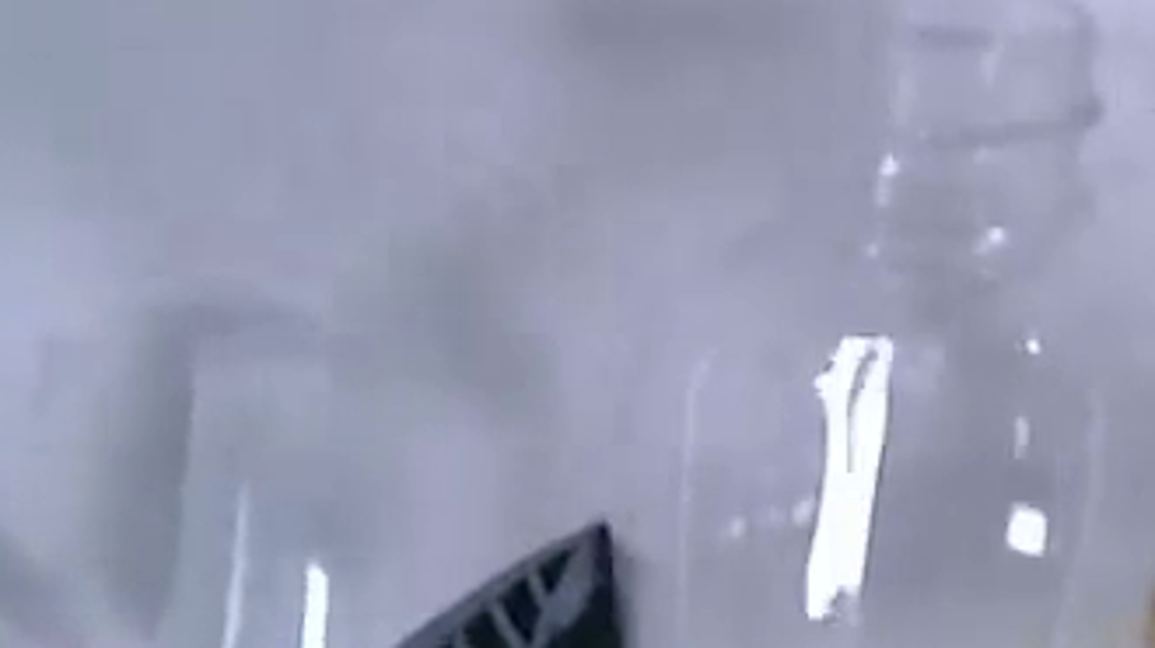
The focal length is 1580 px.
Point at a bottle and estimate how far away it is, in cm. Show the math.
Pixel: (925, 516)
Endpoints: (642, 586), (1153, 586)
Span in the image = 1153 - 642 = 511 px
True span ≈ 4.3 cm
Distance from the camera = focal length × true span / span in the image = 1580 × 4.3 / 511 = 13.3 cm
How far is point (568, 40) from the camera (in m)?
0.120
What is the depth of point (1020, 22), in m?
0.119
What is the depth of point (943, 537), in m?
0.131
